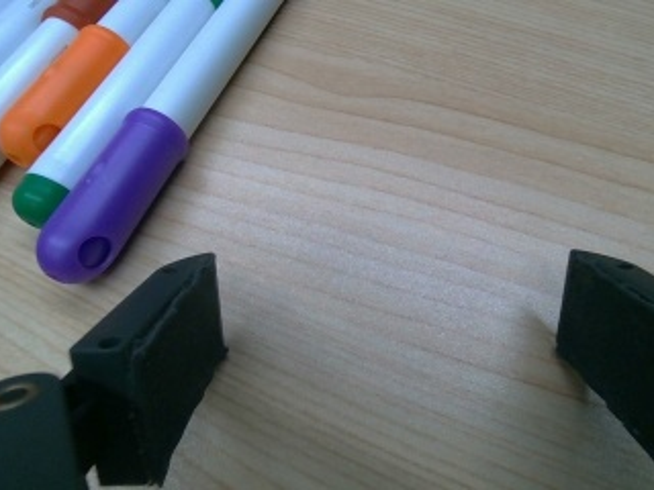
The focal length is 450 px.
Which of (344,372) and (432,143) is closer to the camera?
(344,372)

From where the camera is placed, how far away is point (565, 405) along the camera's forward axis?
0.306ft

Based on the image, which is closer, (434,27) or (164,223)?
(164,223)

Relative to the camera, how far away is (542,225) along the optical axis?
0.379 feet

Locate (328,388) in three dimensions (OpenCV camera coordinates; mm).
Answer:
(0, 32, 98)

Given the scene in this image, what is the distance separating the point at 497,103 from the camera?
0.14m

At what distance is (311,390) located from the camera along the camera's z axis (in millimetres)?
98

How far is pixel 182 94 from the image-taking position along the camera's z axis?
0.405ft

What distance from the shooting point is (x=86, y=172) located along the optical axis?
0.11m

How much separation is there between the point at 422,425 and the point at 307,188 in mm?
67

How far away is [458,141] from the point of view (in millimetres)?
131

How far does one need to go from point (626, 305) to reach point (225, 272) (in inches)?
3.38

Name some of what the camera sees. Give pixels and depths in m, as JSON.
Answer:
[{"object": "purple-capped marker", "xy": [117, 192], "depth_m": 0.105}]

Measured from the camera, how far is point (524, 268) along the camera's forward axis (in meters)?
0.11

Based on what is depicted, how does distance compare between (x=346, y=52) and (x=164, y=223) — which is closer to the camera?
(x=164, y=223)

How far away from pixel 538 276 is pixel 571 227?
0.02m

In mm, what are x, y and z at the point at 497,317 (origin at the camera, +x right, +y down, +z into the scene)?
(41, 17, 104)

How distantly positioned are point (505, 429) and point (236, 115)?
0.11 m
